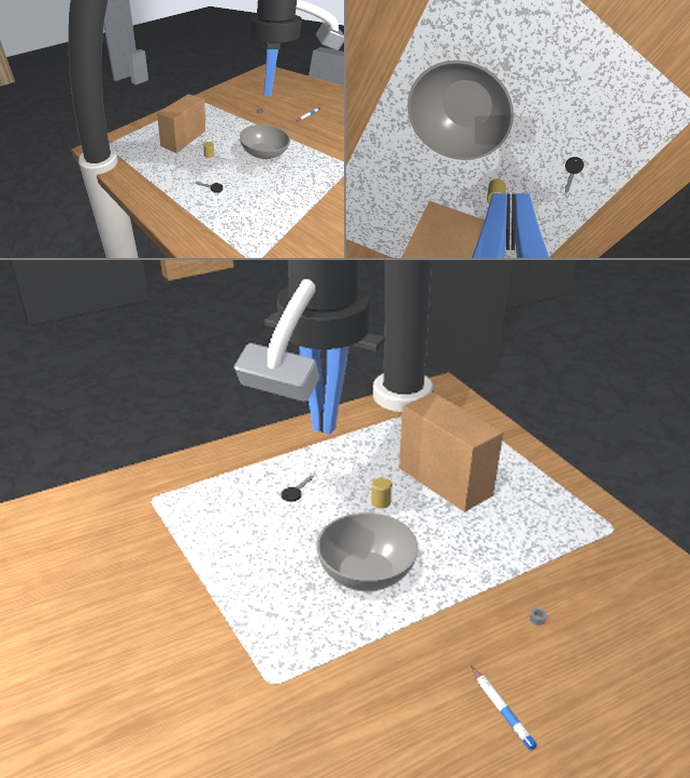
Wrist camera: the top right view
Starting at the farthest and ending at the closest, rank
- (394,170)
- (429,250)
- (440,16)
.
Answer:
(394,170) → (429,250) → (440,16)

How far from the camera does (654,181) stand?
336 millimetres

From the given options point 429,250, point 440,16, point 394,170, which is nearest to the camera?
point 440,16

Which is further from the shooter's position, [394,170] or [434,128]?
[394,170]

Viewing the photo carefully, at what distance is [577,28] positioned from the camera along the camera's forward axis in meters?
0.252

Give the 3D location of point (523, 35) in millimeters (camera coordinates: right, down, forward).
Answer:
(6, -105, 253)

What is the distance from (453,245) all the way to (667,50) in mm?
353

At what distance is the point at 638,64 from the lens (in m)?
0.269

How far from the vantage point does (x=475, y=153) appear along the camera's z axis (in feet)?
0.875

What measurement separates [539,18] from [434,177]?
247mm

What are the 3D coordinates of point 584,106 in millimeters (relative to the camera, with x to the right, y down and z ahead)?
(84, -29, 287)

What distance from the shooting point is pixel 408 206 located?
33.8 cm

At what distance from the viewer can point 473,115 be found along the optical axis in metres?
0.283

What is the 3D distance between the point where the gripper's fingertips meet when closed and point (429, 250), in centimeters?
20.8

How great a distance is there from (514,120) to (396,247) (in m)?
0.293

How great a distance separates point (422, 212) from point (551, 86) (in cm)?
26.7

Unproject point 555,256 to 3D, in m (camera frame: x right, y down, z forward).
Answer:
(0.065, 0.220, 0.390)

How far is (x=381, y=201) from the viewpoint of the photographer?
33.3 centimetres

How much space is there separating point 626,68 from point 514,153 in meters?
0.176

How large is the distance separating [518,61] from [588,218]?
26.4 cm

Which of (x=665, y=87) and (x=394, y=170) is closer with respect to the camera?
(x=665, y=87)

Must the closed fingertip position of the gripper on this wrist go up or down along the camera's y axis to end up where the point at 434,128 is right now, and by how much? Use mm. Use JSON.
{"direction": "up", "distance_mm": 41}

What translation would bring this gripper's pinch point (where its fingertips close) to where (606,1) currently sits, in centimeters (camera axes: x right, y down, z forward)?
(9.9, -17.7, 12.1)

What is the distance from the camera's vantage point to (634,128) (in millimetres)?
301

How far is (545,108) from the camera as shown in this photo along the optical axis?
28.6cm

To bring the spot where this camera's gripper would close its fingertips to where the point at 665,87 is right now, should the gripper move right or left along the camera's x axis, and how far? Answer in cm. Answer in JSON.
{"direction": "right", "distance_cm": 18.6}
